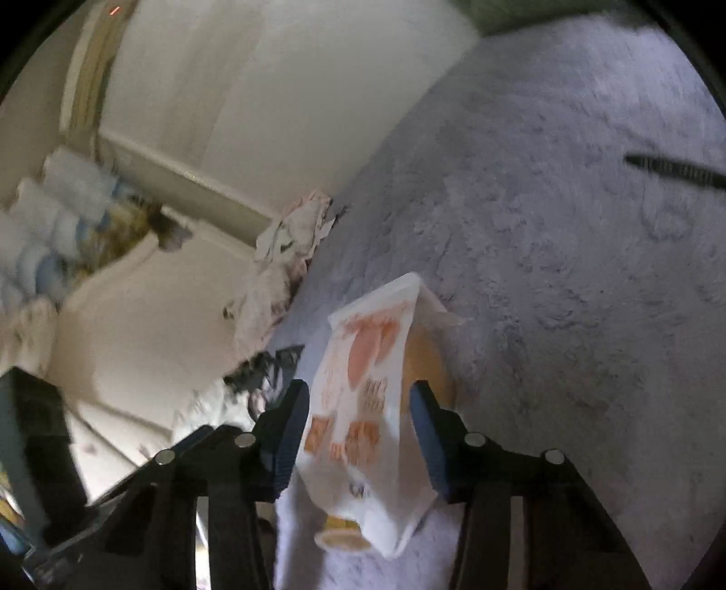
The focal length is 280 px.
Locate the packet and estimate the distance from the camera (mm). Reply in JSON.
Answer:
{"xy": [363, 408], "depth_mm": 155}

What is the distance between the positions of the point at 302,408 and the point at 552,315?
138mm

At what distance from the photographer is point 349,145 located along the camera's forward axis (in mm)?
888

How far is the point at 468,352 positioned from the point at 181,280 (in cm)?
107.7

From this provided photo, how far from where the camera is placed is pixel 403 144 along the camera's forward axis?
594 millimetres

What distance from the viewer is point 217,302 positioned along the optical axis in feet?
3.200

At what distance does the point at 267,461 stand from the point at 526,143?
12.23 inches

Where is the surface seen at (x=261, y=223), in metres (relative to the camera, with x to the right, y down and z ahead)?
(-0.443, -0.413, 1.160)

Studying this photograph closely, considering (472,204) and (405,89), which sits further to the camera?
(405,89)

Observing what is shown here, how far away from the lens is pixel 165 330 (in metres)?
0.795

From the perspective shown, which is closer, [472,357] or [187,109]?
[472,357]

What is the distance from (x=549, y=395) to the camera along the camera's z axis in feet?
0.371

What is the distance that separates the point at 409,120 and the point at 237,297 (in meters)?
0.792

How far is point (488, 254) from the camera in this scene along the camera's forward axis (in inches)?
7.74

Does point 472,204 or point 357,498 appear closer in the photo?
point 357,498

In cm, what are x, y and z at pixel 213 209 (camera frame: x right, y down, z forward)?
(-67.1, -48.2, 109.1)

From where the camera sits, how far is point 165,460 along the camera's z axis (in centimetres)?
6.3

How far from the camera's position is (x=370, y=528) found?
13.0 cm
